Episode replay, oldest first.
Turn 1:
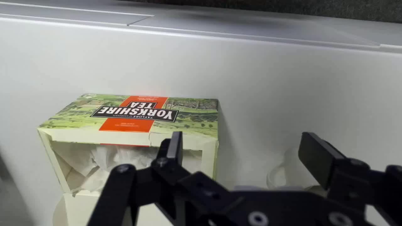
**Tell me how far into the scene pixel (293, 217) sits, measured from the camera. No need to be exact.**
about 9 centimetres

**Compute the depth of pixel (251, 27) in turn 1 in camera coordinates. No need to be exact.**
about 40 centimetres

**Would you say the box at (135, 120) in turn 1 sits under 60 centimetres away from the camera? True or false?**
true

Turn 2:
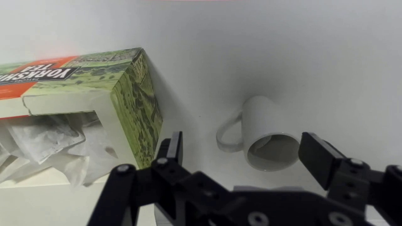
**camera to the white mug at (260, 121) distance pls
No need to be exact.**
about 28 centimetres

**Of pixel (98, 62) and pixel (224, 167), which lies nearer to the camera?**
pixel (98, 62)

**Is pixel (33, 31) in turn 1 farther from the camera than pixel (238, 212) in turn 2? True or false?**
true

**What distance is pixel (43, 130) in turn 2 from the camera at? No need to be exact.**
about 28 centimetres

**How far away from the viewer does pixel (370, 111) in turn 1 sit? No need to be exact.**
about 38 centimetres

